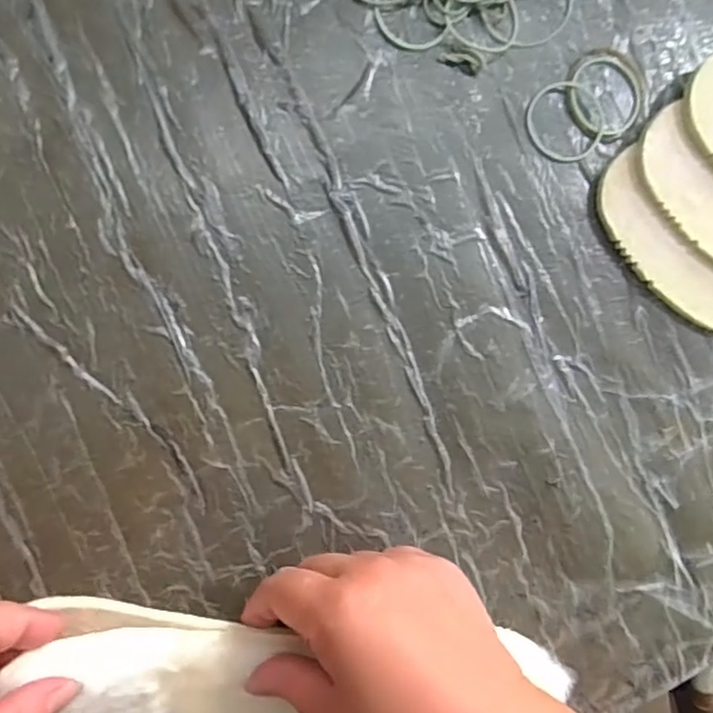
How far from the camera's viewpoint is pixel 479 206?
0.32 meters

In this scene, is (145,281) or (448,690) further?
(145,281)

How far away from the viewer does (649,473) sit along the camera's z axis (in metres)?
0.34

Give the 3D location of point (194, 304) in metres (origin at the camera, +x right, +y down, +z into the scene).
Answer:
(-0.079, -0.026, 0.304)

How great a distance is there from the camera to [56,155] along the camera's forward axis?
11.55 inches

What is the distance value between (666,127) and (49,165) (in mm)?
310

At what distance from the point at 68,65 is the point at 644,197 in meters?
0.30

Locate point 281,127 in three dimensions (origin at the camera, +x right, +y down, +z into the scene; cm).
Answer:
(-3.8, -11.4, 30.9)

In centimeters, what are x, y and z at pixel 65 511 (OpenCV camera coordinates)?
(-13.8, 7.3, 29.3)

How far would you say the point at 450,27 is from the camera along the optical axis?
0.32m

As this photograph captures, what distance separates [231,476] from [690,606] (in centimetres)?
26.0

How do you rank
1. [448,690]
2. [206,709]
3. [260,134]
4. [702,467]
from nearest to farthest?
[448,690], [206,709], [260,134], [702,467]

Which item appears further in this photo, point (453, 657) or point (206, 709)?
point (206, 709)

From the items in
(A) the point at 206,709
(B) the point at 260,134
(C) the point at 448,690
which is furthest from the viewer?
(B) the point at 260,134

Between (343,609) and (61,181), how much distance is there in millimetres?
232

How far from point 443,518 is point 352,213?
164 mm

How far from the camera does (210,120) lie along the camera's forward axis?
30.4 centimetres

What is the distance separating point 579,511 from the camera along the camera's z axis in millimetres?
329

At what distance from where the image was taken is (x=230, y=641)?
27.6 centimetres

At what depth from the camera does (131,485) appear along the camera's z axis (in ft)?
0.98

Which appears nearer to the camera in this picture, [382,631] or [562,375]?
[382,631]

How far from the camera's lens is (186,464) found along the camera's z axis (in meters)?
0.30

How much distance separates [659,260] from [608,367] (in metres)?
0.06
